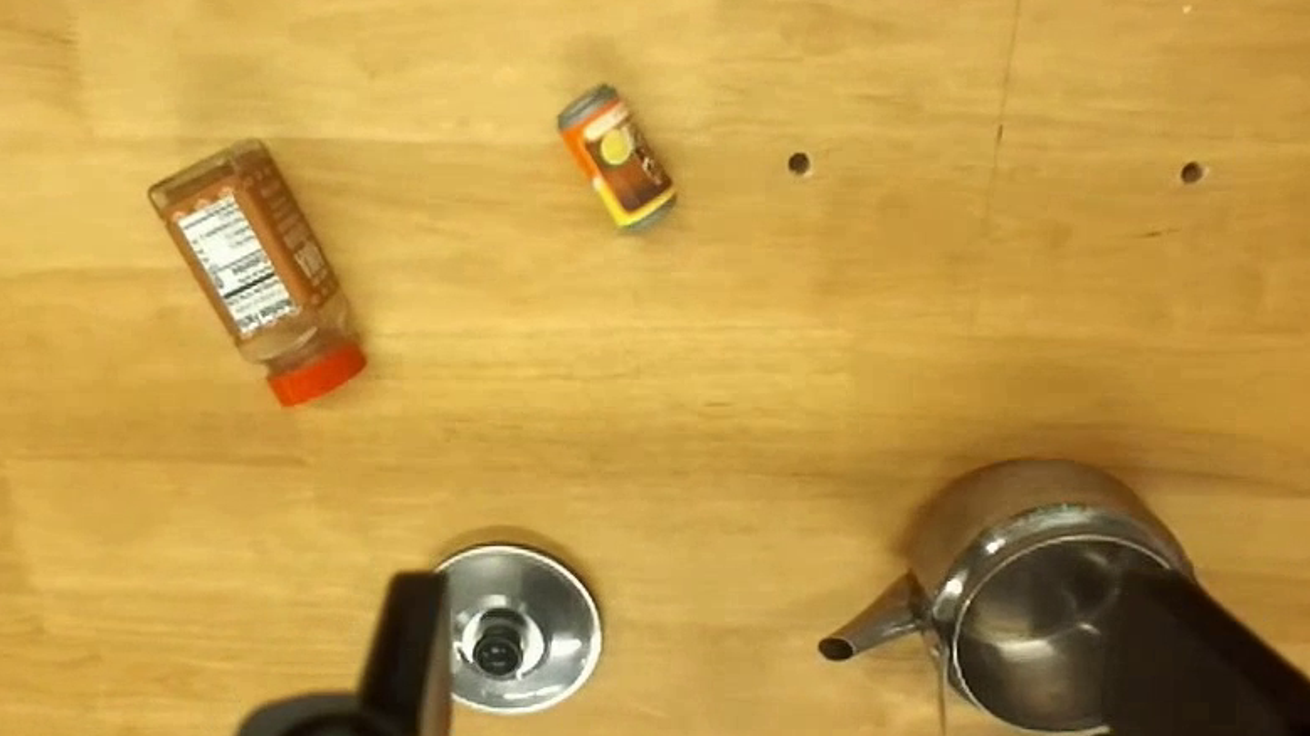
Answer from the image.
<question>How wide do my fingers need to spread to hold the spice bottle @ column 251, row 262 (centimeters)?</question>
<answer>Somewhere near 5.2 centimeters.</answer>
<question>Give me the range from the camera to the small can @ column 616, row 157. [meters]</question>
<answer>It's about 0.493 meters away.</answer>
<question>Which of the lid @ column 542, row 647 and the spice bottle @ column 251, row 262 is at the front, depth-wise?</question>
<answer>Should be the spice bottle.</answer>
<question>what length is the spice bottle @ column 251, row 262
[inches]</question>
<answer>4.2 inches, roughly.</answer>
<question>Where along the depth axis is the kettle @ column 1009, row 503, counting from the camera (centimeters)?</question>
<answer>Roughly 52.4 centimeters.</answer>
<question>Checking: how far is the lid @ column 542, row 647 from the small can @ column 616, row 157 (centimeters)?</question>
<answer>Approximately 24.1 centimeters.</answer>
